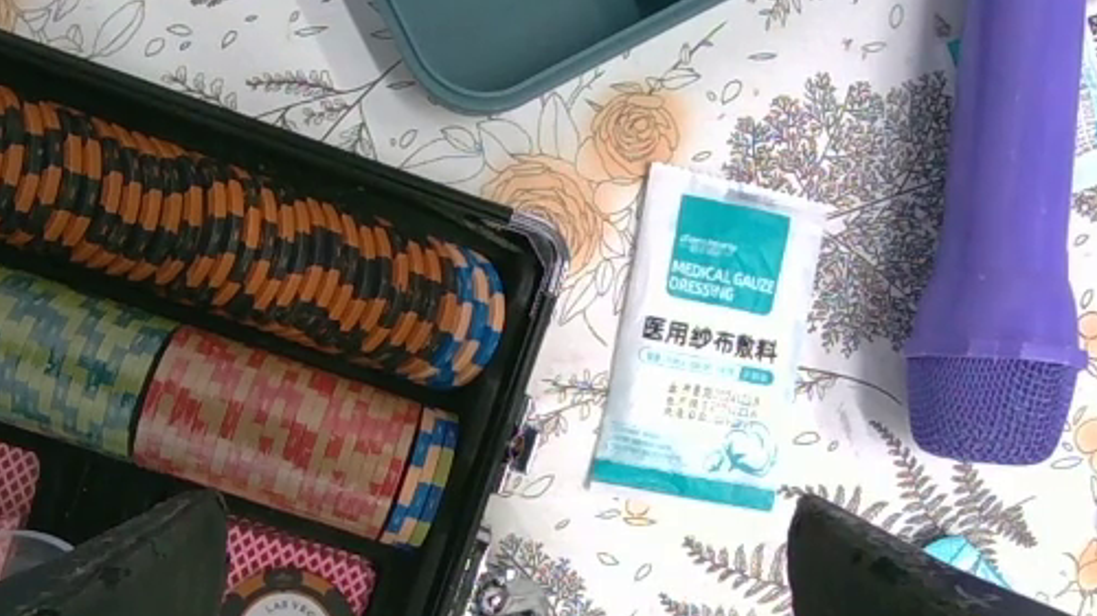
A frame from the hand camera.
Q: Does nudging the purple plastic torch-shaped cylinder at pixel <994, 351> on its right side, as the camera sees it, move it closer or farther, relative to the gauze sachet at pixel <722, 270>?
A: Closer.
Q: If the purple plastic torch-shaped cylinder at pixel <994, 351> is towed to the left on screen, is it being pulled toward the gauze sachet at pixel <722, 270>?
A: Yes.
